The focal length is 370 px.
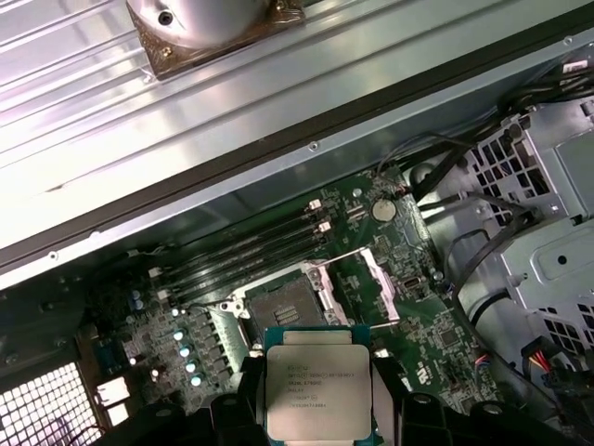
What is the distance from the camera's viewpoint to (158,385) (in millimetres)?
316

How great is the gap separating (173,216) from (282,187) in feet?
0.351

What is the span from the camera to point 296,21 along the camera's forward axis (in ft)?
1.169

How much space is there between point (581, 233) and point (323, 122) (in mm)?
192

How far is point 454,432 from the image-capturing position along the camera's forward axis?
9.7 centimetres

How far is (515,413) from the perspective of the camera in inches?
3.84

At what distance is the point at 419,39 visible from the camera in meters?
0.354

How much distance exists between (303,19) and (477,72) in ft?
0.764

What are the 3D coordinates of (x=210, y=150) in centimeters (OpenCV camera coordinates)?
(-8.4, -7.5, 35.6)

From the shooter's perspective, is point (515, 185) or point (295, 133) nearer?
point (295, 133)

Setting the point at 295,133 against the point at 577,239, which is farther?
the point at 577,239

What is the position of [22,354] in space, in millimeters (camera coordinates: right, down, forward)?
(-169, 78, 224)

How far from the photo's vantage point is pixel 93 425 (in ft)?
0.902

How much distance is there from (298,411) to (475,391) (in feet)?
0.774

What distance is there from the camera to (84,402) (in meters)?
0.276

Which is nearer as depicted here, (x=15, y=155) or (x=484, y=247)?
(x=484, y=247)

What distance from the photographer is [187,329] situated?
0.319 meters

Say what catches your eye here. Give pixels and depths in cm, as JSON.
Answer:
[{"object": "cpu cover", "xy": [387, 295], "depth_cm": 29.3}]
